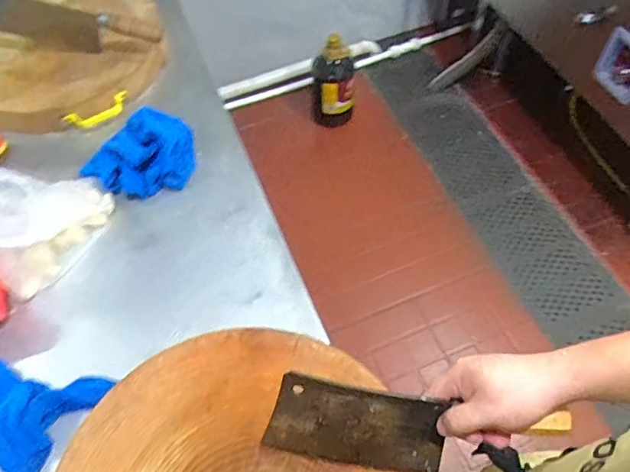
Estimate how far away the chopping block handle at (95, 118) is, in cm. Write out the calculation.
Edge pixels: (62, 120), (126, 92)
Actual span ≈ 12.1 cm
Apparent span = sqrt((126 - 62)^2 + (120 - 92)^2) = 70 px
Focal length ≈ 520 px
Depth = focal length * actual span / apparent span = 520 * 12.1 / 70 = 89.9 cm
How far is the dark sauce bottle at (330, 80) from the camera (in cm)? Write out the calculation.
Edge pixels: (334, 33), (332, 127)
Actual span ≈ 33.3 cm
Apparent span = sqrt((334 - 332)^2 + (127 - 33)^2) = 94 px
Depth = focal length * actual span / apparent span = 520 * 33.3 / 94 = 184.2 cm
